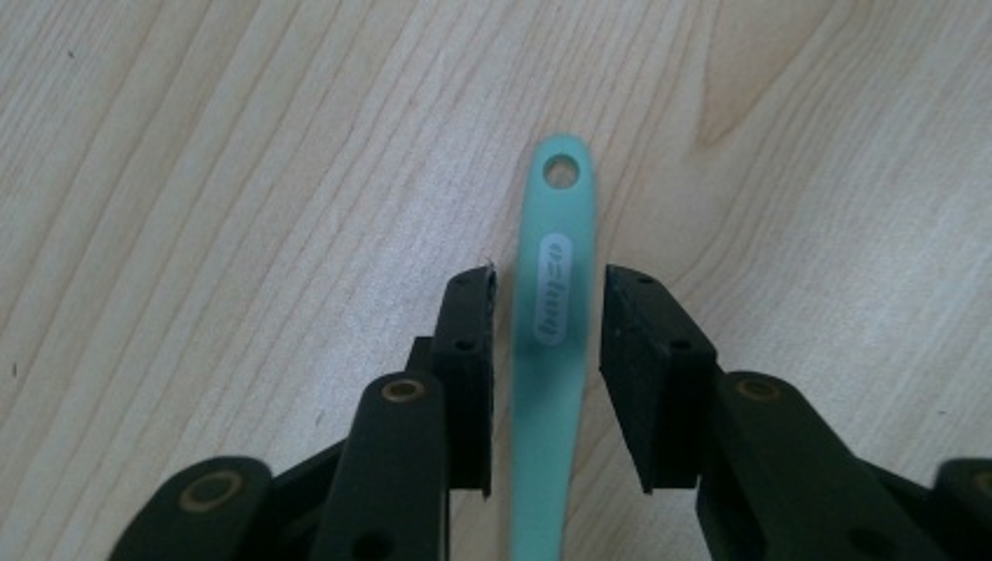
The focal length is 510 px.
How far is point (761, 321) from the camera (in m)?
0.117
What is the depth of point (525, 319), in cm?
9.6
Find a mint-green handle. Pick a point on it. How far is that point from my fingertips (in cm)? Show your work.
Where the fingertips would meet: pixel (542, 309), depth ≈ 11.2 cm
Mint-green handle: pixel (555, 253), depth ≈ 9.5 cm
Forward = object depth − fingertip depth = 9.5 − 11.2 = -1.7 cm
Right of the fingertips ≈ 0.1 cm
Down from the fingertips ≈ -1.2 cm
Distance = √(forward² + right² + down²) = √((-1.7)² + 0.1² + (-1.2)²) = 2.1 cm
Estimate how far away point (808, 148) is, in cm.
11.5
